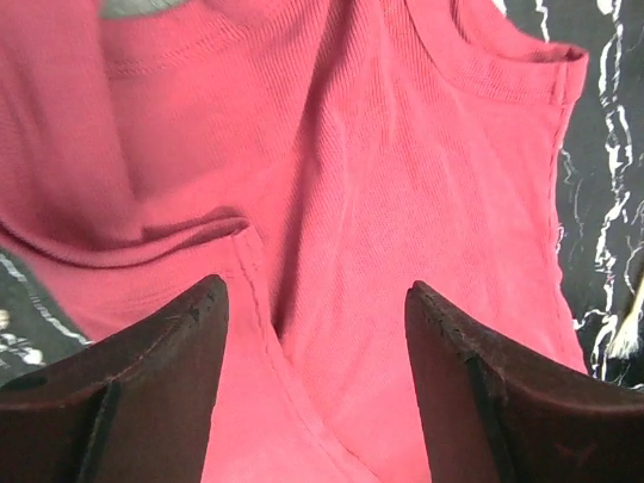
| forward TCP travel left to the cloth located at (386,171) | 9 cm. |
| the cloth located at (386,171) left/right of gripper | Right. |
